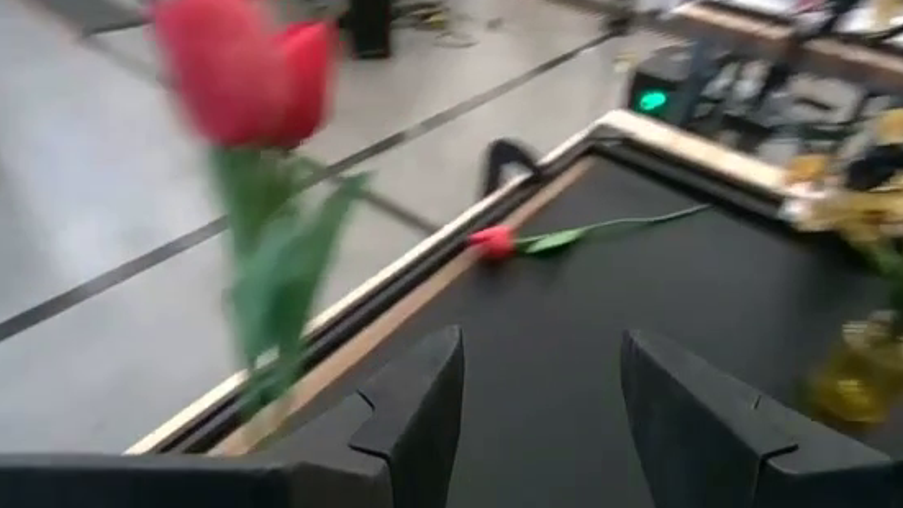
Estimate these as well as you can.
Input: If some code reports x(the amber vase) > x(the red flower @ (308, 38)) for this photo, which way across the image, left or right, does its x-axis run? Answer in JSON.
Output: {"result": "right"}
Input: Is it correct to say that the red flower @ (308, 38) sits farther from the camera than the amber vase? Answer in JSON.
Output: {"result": "no"}
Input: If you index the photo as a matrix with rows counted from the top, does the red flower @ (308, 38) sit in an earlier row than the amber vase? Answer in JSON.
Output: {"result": "yes"}
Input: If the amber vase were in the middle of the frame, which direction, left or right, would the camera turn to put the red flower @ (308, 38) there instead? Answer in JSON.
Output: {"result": "left"}
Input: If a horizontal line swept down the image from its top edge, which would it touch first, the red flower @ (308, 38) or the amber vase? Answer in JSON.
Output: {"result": "the red flower"}
